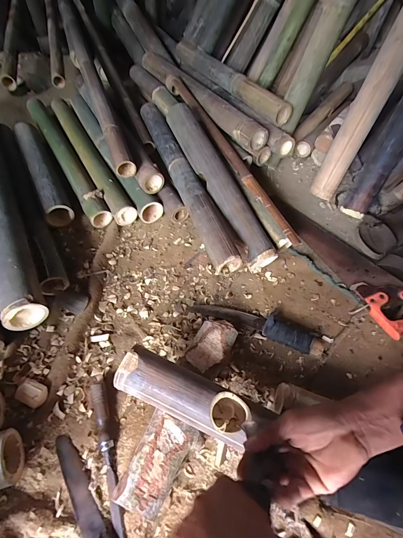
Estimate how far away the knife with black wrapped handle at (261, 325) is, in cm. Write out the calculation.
Endpoints: (193, 305), (323, 353)
Physical span ≈ 30.6 cm
Span in pixels = √((323 − 193)² + (353 − 305)²) = 139 px
Focal length ≈ 280 px
Distance from the camera = focal length × physical span ÷ span in pixels = 280 × 30.6 ÷ 139 = 61.6 cm
